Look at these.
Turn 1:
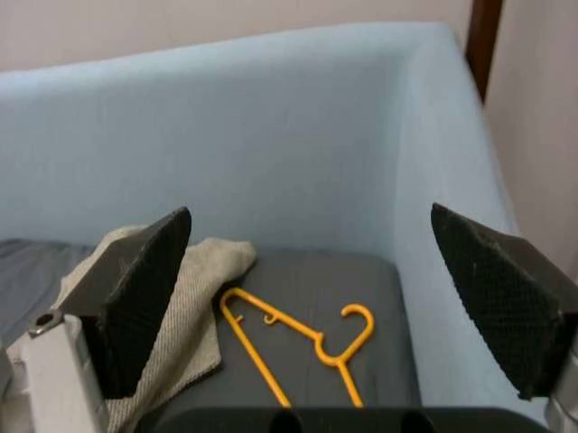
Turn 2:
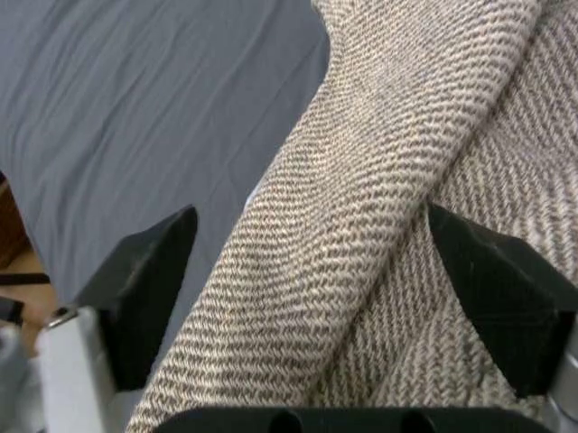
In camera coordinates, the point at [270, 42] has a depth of 34.6 centimetres.
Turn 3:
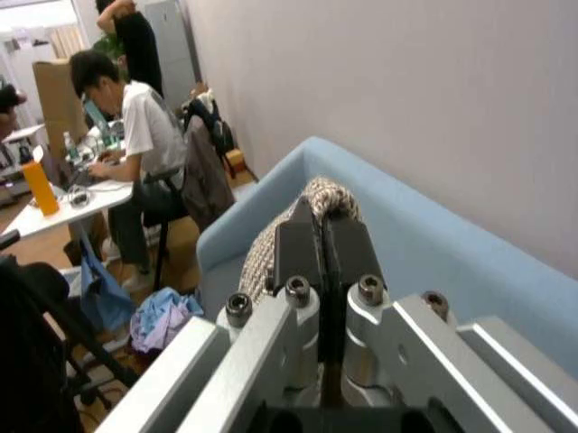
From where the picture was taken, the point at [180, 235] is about 242.8 centimetres away.
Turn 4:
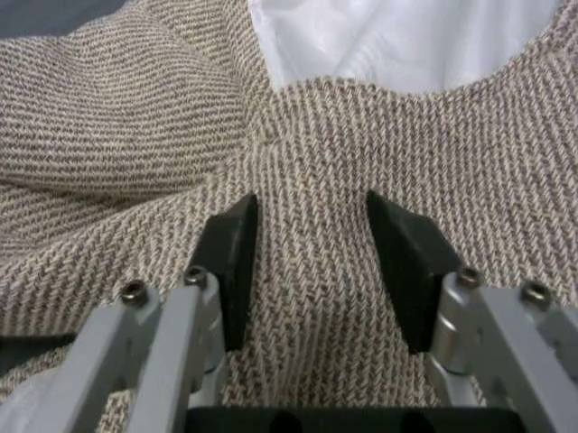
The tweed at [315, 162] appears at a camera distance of 13.7 centimetres.
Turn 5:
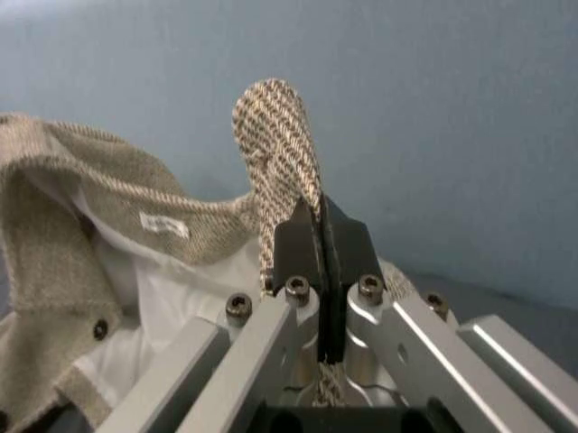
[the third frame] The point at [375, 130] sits 113.9 centimetres from the camera.
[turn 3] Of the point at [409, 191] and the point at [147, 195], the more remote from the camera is the point at [147, 195].
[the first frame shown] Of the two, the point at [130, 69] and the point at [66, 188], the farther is the point at [66, 188].
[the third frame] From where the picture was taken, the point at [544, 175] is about 63.8 centimetres away.
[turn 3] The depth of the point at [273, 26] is 181.0 centimetres.
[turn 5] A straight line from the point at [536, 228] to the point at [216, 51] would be 48.1 centimetres long.
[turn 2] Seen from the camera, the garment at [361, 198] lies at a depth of 13.8 centimetres.
